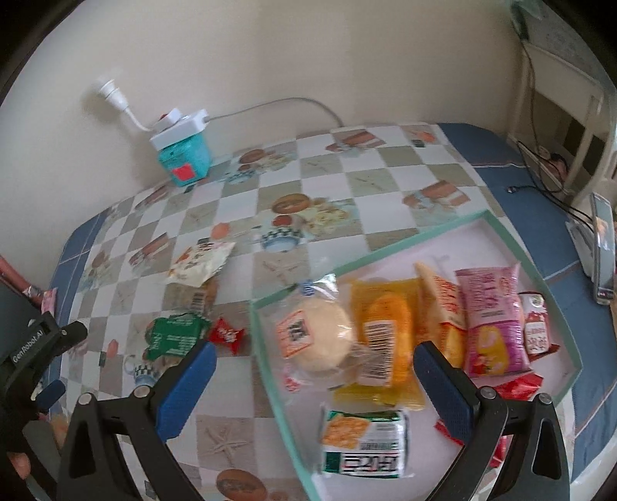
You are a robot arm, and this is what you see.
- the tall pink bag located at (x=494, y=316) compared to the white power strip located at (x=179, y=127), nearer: the tall pink bag
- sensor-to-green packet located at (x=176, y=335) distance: 208 millimetres
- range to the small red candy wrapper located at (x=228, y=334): 212 millimetres
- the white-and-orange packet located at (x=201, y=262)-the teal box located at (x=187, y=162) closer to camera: the white-and-orange packet
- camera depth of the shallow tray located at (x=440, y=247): 238 millimetres
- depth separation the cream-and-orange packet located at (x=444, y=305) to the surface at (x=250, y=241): 125 millimetres
